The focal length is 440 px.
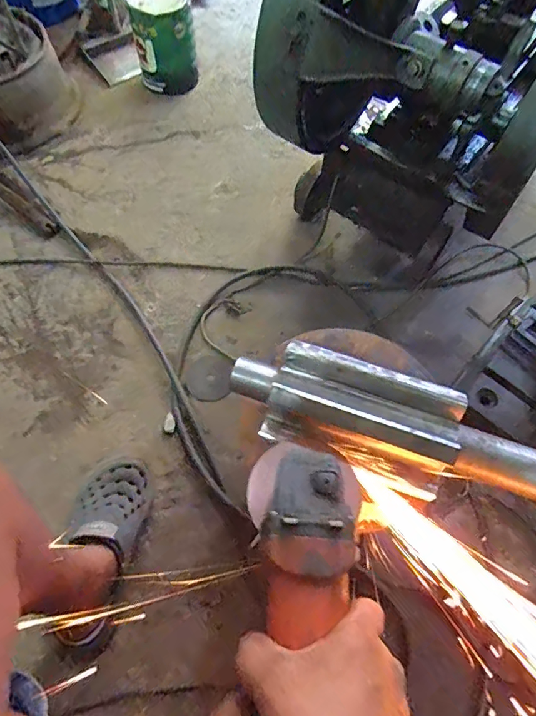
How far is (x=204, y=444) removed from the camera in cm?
81.0

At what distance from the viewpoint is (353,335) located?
55.0 centimetres

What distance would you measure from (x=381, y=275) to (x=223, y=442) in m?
0.534

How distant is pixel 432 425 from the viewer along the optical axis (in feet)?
1.318

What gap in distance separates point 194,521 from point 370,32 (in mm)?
784

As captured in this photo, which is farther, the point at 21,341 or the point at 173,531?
the point at 21,341

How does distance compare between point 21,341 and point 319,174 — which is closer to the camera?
point 21,341

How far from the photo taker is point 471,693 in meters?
0.621

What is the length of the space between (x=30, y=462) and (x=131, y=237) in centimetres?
53.8

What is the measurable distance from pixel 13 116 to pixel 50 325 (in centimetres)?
61.9

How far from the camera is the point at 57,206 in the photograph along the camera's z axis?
3.516ft

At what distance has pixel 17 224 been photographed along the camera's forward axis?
42.46 inches

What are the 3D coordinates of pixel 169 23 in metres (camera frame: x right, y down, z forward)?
(-0.265, -0.904, 1.179)

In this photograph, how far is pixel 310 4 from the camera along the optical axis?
518 millimetres

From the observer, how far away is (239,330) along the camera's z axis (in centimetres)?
94.5

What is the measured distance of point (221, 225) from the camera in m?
1.045

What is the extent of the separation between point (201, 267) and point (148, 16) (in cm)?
74.7

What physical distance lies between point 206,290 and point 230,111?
2.097ft

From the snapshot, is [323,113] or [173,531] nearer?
[323,113]

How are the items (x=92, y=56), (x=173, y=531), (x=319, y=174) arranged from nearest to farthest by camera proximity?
(x=173, y=531)
(x=319, y=174)
(x=92, y=56)

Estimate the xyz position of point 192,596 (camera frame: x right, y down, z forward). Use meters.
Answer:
(-0.116, 0.369, 0.679)

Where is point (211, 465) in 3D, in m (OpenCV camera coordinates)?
(-0.103, 0.195, 0.795)

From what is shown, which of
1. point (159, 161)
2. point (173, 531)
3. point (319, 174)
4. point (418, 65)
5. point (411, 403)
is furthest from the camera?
point (159, 161)
